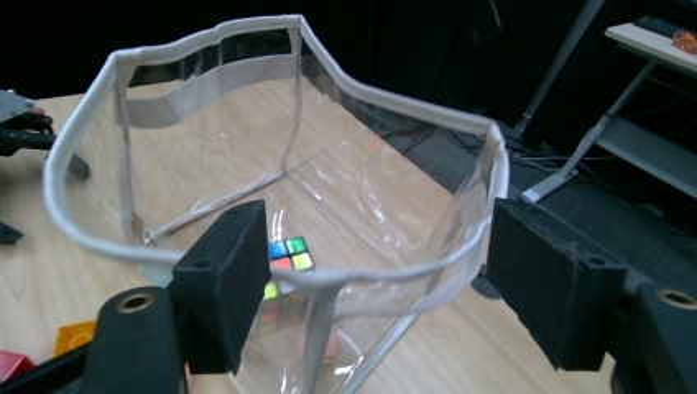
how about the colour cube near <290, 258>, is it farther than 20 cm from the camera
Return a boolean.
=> True
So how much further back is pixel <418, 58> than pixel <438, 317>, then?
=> 116.1 cm.
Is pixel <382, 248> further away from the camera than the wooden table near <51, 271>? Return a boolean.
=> True
